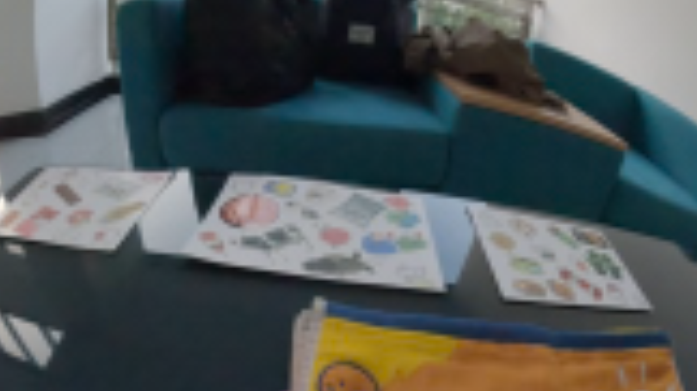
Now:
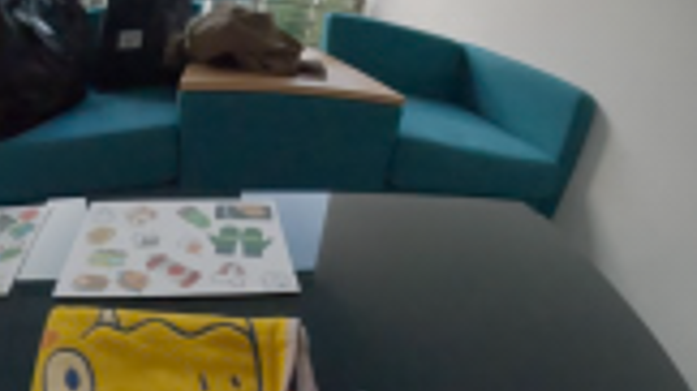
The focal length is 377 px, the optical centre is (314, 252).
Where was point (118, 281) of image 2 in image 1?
[547, 289]
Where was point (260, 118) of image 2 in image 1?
[524, 142]
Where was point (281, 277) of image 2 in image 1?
[637, 298]
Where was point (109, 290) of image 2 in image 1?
[545, 296]
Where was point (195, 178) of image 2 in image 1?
[458, 187]
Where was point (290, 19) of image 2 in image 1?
hidden
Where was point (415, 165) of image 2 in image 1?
[624, 205]
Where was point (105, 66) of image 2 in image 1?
[330, 56]
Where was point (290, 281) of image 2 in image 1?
[642, 302]
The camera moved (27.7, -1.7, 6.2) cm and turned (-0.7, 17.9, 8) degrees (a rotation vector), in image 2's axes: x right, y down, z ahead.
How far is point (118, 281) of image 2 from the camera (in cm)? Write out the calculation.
Match in image 1: (547, 289)
Lens distortion: too large to triangulate
Estimated depth ≈ 28.3 cm
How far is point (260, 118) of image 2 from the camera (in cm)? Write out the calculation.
Match in image 1: (524, 142)
Lens distortion: too large to triangulate
Estimated depth ≈ 69.3 cm
